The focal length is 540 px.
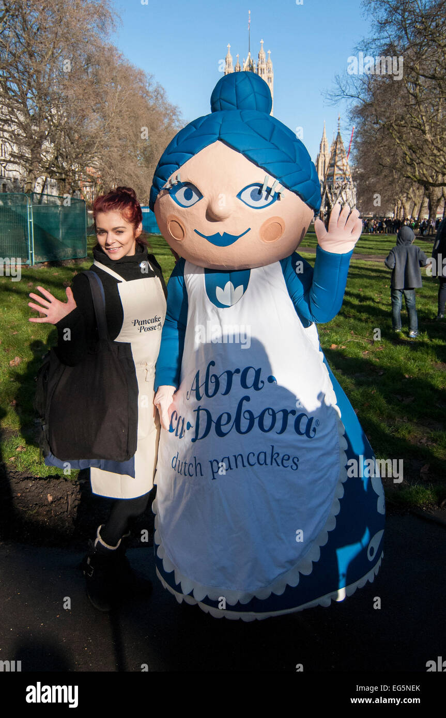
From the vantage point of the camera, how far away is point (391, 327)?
346 inches

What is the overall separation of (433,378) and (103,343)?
501cm

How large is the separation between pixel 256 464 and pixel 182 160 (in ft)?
4.53

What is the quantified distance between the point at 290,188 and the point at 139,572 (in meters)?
2.25

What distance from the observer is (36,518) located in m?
3.65

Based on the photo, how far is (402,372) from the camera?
674 centimetres

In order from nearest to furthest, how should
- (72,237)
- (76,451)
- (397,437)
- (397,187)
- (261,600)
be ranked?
(261,600), (76,451), (397,437), (72,237), (397,187)

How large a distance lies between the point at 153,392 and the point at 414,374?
4.81 meters

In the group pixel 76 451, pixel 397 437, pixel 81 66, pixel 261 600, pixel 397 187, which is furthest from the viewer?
pixel 397 187

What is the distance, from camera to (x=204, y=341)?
7.95ft

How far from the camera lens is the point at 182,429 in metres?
2.43

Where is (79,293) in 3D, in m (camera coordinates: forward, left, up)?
(2.51, 0.66, 0.31)

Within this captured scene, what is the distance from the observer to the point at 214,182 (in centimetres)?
232

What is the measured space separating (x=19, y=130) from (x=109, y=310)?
22448 millimetres

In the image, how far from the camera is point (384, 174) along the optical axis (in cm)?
3016

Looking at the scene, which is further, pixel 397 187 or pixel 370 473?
pixel 397 187

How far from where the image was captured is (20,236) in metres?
13.8

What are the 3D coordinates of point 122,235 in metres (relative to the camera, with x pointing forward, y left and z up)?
(2.65, 0.49, 0.61)

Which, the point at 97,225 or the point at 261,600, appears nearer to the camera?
the point at 261,600

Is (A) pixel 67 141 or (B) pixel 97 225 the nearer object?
(B) pixel 97 225

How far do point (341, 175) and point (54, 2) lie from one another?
820 inches

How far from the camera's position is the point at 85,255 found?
17844 mm

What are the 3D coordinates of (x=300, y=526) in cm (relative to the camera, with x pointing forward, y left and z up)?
(219, -31, -68)
